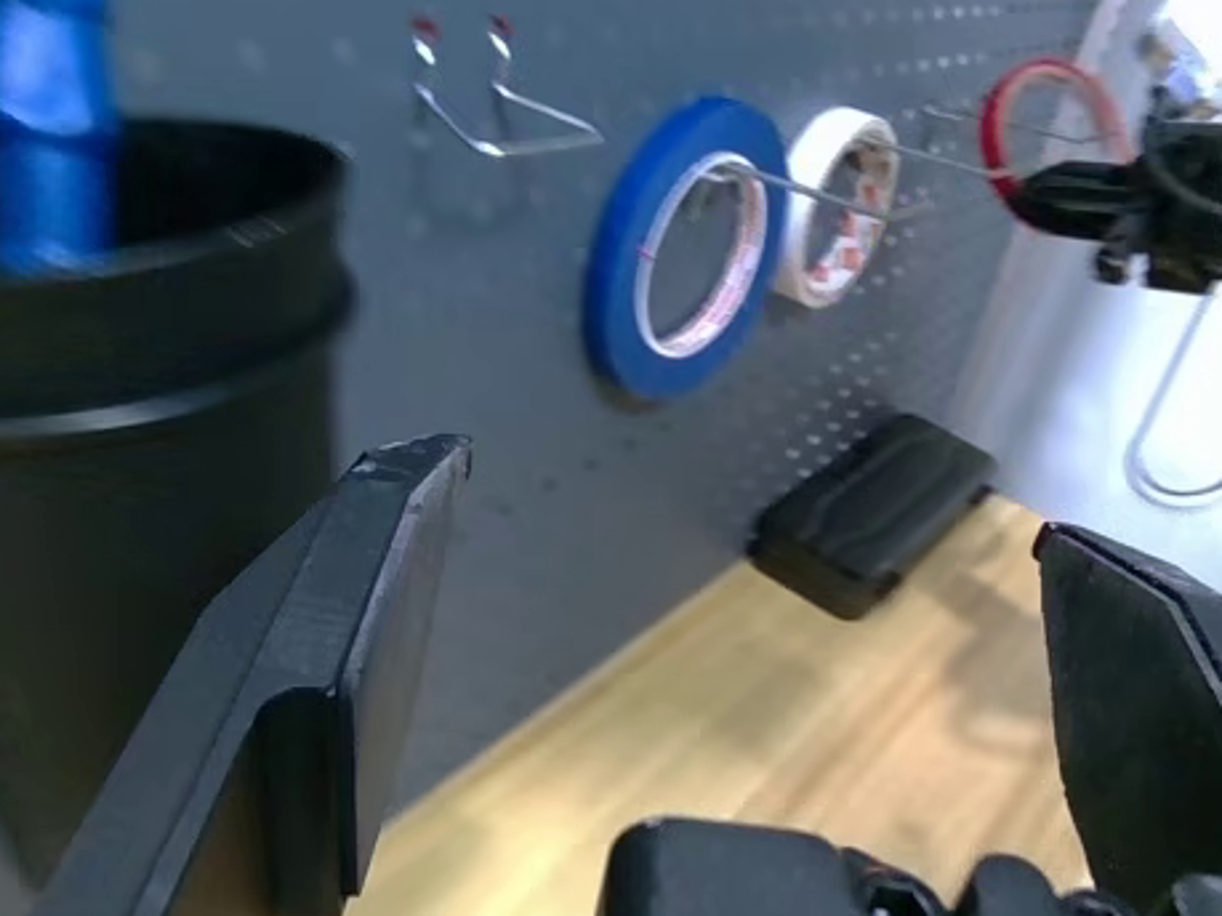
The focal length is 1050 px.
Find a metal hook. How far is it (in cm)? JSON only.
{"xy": [424, 35], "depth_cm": 26.9}
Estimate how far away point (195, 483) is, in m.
0.14
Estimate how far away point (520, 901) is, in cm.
41.6
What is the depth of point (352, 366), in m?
0.29
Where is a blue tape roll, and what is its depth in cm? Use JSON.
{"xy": [709, 134], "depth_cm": 36.7}
